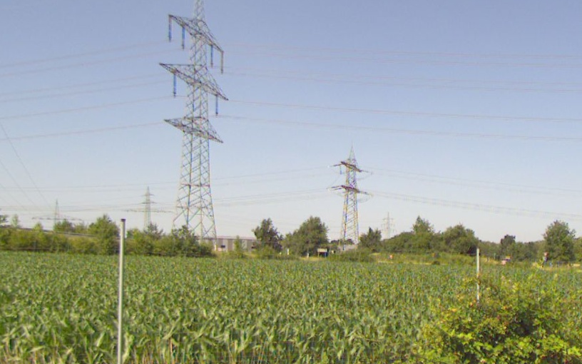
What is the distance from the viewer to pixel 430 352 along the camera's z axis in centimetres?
865

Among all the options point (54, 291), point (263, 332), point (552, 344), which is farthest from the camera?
point (54, 291)

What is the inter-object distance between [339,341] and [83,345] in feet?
14.1

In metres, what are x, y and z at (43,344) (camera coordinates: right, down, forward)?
(-3.58, 2.26, 10.21)

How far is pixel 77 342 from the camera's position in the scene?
1101 cm

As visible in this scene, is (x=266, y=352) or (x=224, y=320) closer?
(x=266, y=352)

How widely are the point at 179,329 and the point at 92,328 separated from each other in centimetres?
139

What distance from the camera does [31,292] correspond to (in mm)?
19631

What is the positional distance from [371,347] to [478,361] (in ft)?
11.0

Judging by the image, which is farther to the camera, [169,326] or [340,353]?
[340,353]

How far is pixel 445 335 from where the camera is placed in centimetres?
910

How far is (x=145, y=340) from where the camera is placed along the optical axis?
10.9m

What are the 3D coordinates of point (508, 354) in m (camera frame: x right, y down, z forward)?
(2.99, 2.26, 9.31)

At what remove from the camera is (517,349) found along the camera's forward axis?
9.09 meters

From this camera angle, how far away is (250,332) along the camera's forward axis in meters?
12.4

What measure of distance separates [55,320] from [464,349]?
730 cm

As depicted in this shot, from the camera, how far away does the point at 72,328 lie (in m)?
11.2

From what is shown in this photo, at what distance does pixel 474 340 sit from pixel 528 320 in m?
1.11

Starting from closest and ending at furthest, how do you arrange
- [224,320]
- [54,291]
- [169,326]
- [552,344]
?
[552,344] → [169,326] → [224,320] → [54,291]

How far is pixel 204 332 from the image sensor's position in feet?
39.0

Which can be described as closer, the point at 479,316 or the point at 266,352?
the point at 479,316

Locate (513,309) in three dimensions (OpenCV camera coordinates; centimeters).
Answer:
(312, 170, 954)

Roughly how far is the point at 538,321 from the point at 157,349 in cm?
568
